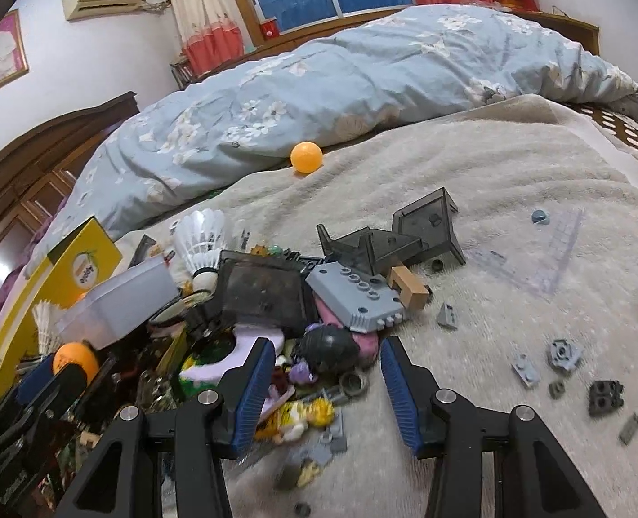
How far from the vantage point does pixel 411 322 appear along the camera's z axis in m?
0.146

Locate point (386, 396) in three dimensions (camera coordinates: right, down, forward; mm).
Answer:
(33, 67, 120)

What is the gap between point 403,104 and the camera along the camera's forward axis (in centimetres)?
32.4

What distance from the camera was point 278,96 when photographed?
0.396m

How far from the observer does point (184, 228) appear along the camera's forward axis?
238 mm

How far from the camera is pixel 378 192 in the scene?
250mm

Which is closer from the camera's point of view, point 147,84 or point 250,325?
point 250,325

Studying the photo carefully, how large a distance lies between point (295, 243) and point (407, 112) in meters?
0.253

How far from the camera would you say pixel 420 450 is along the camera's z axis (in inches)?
2.35

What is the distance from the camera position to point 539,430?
49 mm

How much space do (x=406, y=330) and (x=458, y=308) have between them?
0.107 ft

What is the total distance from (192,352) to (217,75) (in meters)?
0.826

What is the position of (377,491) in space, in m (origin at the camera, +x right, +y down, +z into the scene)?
(0.024, 0.100, 0.085)

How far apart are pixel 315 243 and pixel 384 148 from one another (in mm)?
166

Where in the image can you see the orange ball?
(75, 357)

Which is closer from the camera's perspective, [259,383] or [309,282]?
[259,383]

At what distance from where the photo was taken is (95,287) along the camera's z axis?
0.128 meters

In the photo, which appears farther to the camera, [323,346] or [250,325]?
[250,325]
